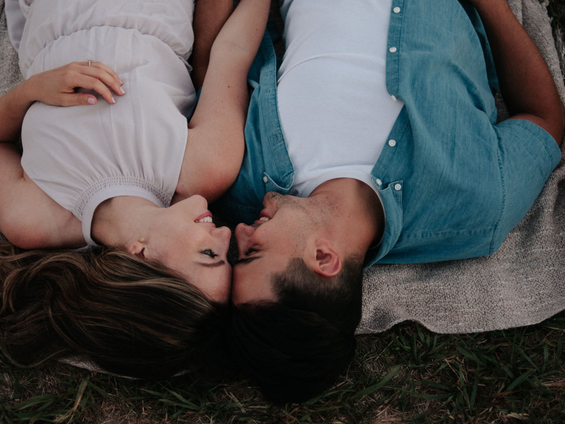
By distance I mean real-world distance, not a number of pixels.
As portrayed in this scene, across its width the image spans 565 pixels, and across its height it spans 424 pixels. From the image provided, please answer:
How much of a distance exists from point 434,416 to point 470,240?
2.54 ft

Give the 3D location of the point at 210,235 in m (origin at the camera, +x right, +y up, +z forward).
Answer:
(-0.29, -0.09, 2.37)

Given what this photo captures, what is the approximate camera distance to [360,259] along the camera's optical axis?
8.28 feet

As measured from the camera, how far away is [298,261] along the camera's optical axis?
2338mm

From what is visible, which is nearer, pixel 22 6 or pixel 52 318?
pixel 52 318

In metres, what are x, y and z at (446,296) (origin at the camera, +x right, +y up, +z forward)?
(0.75, -0.39, 2.93)

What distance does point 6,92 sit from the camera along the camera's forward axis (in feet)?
9.41

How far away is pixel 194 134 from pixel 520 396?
5.85 ft

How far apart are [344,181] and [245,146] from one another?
0.47 m

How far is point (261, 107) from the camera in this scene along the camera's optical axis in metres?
2.70

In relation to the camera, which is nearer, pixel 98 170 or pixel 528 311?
pixel 98 170

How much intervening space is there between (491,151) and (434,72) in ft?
1.35

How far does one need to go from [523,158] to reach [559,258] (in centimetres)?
58

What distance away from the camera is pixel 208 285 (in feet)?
7.72

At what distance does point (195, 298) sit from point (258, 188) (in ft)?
2.02

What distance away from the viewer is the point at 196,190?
2555 mm

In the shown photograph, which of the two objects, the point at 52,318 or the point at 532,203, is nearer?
the point at 52,318

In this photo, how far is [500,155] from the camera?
2.69 meters

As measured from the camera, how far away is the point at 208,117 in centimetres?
258

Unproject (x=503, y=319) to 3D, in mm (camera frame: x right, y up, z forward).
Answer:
(985, -478, 2869)

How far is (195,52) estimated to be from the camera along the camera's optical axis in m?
3.00
